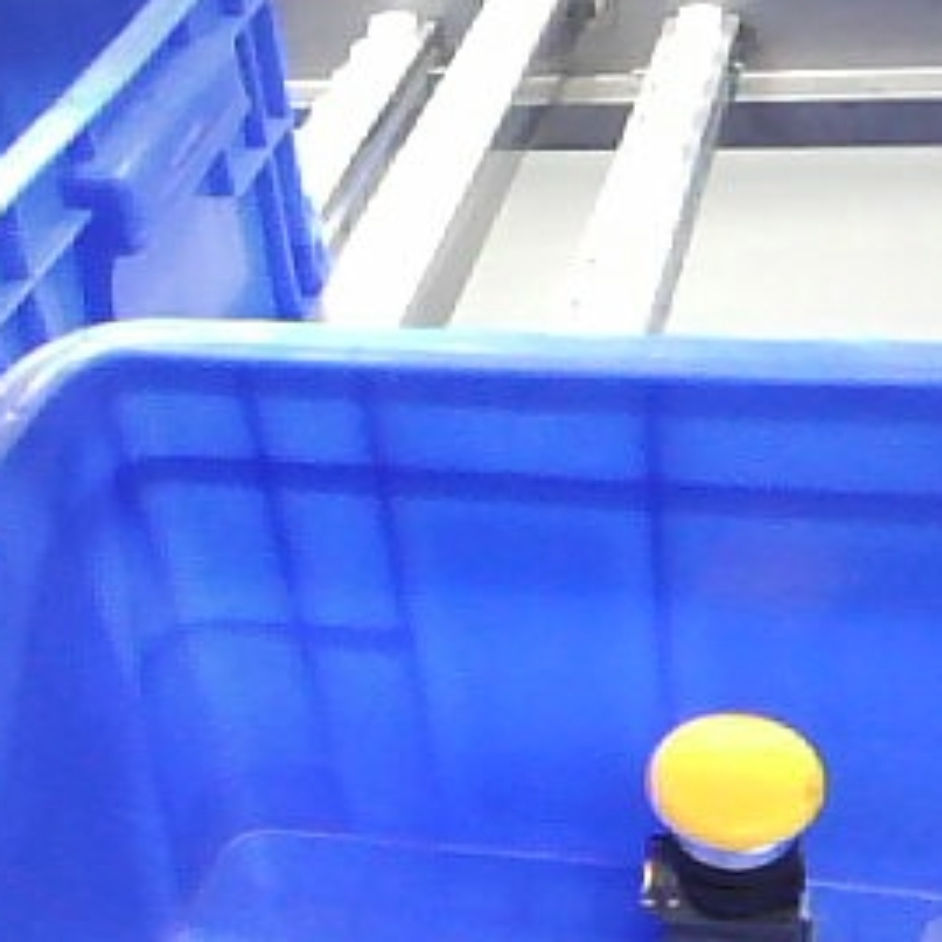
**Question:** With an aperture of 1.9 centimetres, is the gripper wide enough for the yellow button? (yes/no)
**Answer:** no

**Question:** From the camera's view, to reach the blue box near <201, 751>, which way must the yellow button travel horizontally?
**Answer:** left

